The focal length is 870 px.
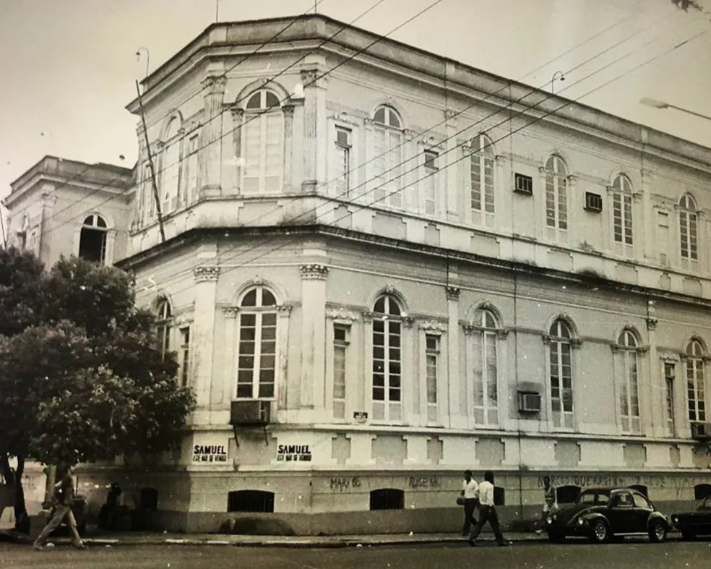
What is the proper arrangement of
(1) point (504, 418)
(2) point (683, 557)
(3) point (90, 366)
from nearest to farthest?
(2) point (683, 557), (3) point (90, 366), (1) point (504, 418)

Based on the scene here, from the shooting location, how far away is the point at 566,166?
25.1m

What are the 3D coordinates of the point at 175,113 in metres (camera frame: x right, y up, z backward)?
(-4.71, 4.45, -22.59)

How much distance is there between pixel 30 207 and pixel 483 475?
14.4 meters

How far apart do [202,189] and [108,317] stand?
3.80 m

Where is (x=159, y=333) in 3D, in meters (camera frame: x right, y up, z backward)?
(-4.99, -1.25, -22.00)

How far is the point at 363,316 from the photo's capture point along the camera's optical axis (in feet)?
66.8

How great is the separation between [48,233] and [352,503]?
1162 cm

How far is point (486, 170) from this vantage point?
2345 centimetres

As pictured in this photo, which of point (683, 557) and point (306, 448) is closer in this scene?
point (683, 557)

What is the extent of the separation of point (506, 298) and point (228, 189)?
7.98m

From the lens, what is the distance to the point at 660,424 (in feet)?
82.7

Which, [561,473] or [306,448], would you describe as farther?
[561,473]

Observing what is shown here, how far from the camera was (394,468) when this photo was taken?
65.4 ft

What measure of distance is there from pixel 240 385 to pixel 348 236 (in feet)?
13.9

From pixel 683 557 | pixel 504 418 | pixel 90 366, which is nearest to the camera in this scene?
pixel 683 557

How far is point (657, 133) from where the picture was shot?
25.8 meters

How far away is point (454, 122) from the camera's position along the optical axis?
22.9 m

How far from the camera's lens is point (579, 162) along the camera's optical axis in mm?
25375

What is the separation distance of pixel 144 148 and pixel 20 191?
11.3 feet

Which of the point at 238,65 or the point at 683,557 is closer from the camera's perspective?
the point at 683,557

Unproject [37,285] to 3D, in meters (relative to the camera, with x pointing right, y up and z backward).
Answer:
(-6.90, -0.02, -18.77)

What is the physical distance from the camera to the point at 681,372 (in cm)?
2584
